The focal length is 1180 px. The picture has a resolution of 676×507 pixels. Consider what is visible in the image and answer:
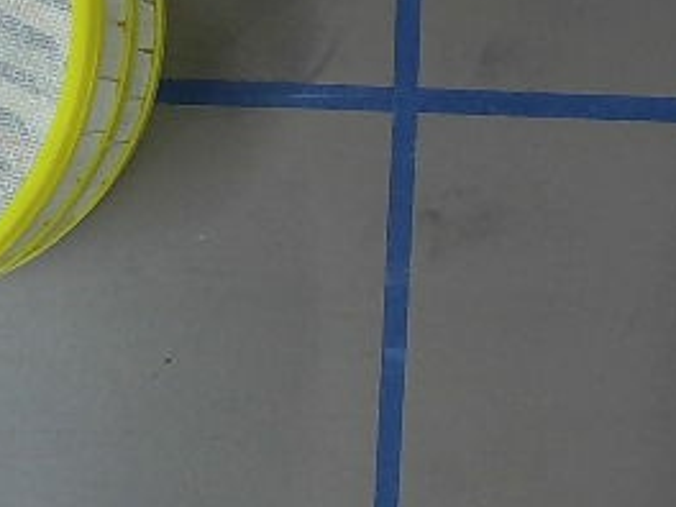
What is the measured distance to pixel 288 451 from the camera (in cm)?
49.0

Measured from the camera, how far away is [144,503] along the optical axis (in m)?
0.494

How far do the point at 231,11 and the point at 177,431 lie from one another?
171 mm

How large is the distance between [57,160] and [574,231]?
22.0 centimetres

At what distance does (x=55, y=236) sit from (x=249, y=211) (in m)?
0.092

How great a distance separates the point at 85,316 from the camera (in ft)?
1.586

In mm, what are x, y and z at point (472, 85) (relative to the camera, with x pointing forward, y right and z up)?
(468, 53, 67)

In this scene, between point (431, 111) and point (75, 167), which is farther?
point (431, 111)

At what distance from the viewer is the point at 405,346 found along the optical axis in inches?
19.03

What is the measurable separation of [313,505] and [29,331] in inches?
5.36

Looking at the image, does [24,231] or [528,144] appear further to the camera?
[528,144]

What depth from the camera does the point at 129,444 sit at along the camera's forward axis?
490 millimetres

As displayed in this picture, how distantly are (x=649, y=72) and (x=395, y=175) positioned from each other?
10.9cm

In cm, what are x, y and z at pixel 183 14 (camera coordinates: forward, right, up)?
(46.6, -6.0, 9.3)

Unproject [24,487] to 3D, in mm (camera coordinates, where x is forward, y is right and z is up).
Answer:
(493, -129, -96)

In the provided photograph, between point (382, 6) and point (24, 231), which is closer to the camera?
point (24, 231)

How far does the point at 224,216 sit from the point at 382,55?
0.090 m

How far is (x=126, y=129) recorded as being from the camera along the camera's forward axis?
0.413 m

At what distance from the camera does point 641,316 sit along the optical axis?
1.576 ft

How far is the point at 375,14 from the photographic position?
1.526 ft

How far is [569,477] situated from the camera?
1.607 feet
